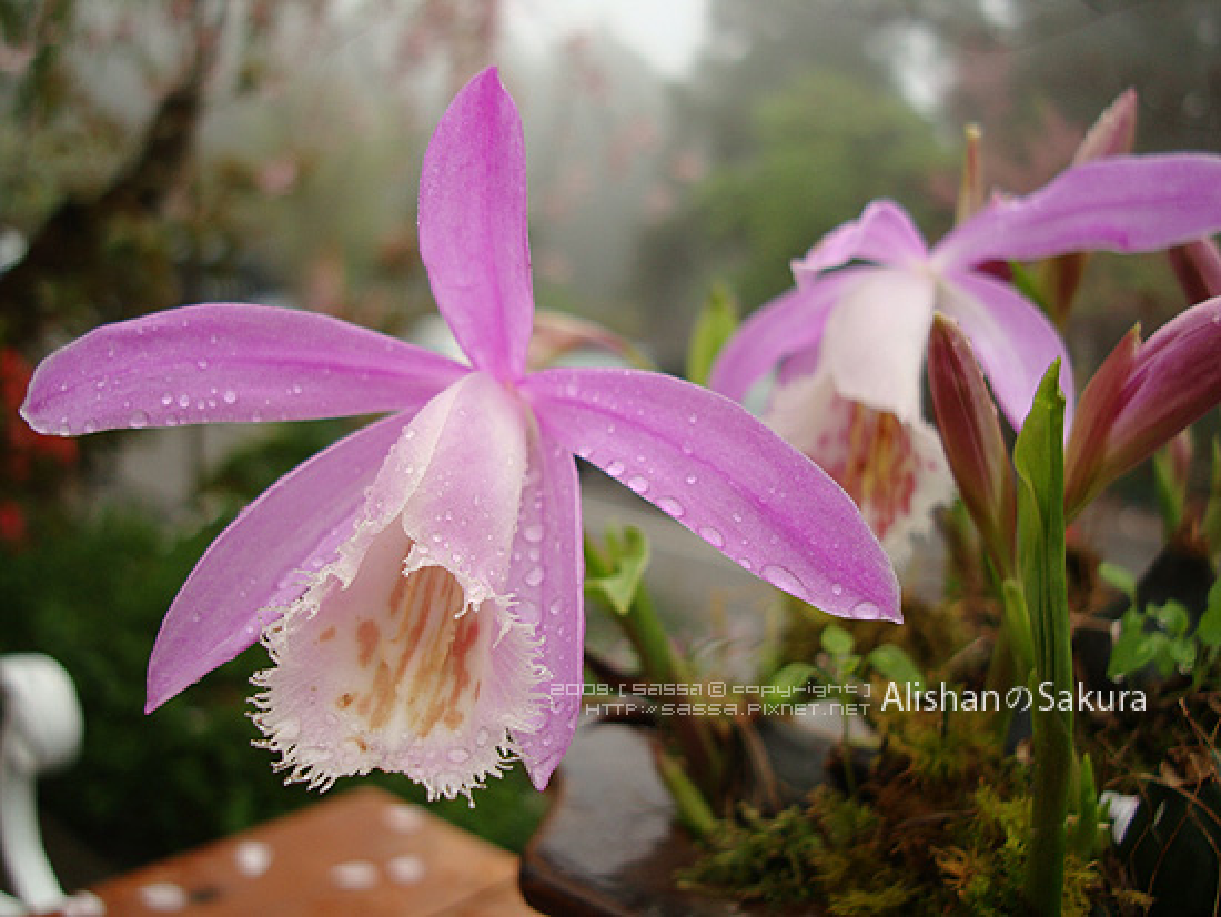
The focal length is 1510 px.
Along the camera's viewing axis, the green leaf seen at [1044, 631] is 144mm out.
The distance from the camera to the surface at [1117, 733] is 167mm.
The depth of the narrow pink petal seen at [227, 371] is 153mm.
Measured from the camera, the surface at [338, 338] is 156mm away.
